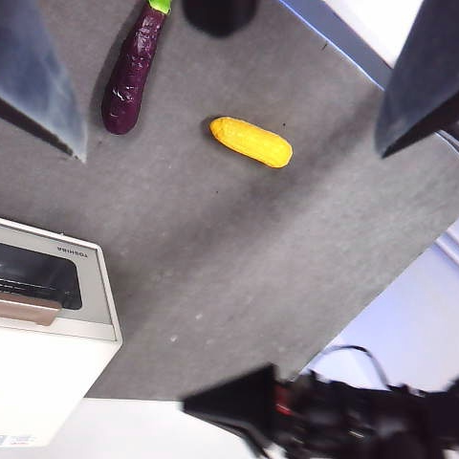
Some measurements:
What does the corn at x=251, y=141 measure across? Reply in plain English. It's about 4.1cm across.
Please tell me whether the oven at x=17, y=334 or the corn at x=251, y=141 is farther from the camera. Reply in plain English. That would be the corn.
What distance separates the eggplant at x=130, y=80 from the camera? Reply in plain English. Approximately 46.8cm.
